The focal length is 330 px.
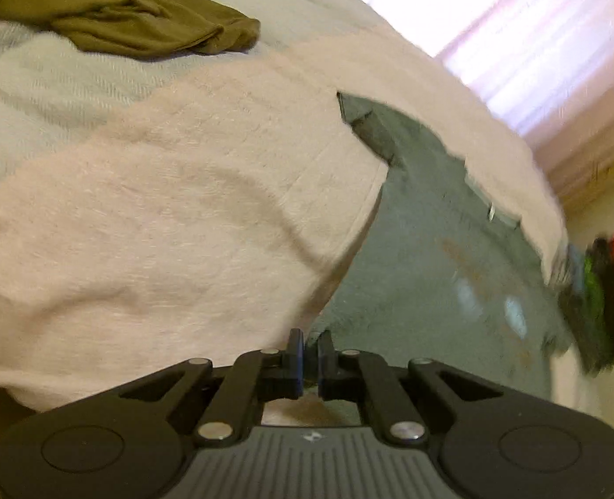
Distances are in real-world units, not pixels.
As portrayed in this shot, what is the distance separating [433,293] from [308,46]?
1.556ft

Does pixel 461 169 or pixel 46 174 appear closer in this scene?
pixel 46 174

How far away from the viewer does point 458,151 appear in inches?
25.83

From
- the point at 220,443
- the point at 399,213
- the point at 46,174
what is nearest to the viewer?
the point at 220,443

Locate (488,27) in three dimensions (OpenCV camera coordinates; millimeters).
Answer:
(974, -1210, 1244)

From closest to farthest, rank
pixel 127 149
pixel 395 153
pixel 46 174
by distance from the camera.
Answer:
pixel 46 174, pixel 127 149, pixel 395 153

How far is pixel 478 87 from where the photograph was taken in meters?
1.53

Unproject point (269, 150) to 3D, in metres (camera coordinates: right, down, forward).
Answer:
(-0.037, -0.096, 0.304)

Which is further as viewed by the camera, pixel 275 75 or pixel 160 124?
pixel 275 75

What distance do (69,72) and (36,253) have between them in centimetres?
19.1

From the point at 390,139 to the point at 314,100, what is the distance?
129 mm

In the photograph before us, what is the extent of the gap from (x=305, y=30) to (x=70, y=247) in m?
0.61

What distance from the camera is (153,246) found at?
0.20 metres

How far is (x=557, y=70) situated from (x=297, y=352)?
2108 mm

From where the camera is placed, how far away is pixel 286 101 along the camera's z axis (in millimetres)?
371

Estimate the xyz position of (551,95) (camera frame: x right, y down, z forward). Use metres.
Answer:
(1.446, -0.917, 1.353)

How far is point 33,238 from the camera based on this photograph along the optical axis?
0.15 metres

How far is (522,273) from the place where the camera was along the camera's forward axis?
1.743 ft

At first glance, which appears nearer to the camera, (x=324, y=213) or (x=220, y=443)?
(x=220, y=443)

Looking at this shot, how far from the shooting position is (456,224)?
17.94 inches

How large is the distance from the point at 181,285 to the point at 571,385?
75.4 centimetres

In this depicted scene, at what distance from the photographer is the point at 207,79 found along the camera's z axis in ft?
1.02

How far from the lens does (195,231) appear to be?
0.22m
